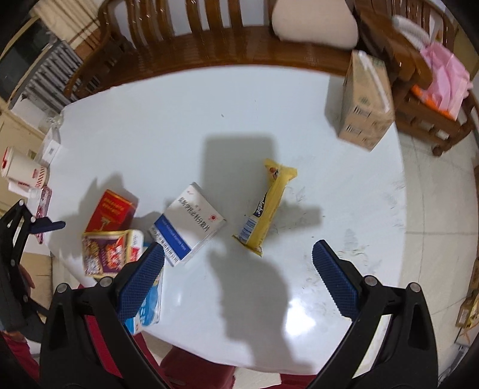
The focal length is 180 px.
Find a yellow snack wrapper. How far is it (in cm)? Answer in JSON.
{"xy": [267, 207], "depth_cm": 18.2}
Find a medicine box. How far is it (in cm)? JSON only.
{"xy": [192, 222], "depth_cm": 20.0}
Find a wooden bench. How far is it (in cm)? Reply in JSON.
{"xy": [210, 39], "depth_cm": 72.7}
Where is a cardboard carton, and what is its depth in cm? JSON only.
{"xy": [365, 102], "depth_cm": 14.6}
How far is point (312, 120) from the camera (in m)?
0.234
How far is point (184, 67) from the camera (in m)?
0.679
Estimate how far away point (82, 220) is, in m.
0.257
